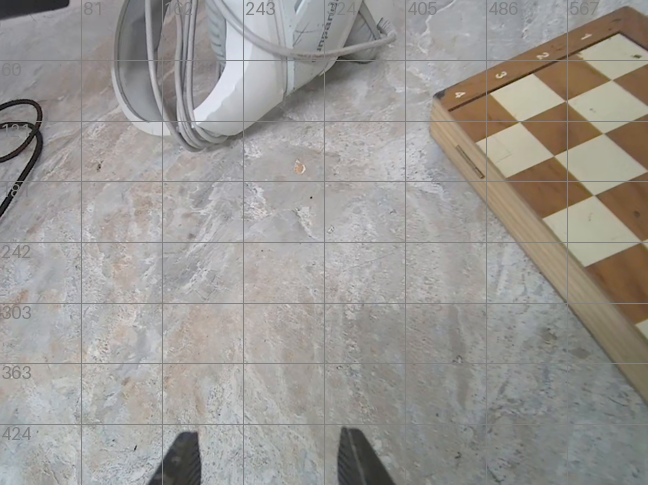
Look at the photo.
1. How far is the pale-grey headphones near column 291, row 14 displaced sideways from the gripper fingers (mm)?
Right by 16 millimeters
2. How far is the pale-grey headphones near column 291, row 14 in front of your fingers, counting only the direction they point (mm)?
Approx. 175 millimeters
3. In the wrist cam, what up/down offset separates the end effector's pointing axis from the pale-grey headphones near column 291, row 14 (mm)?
Up by 88 millimeters
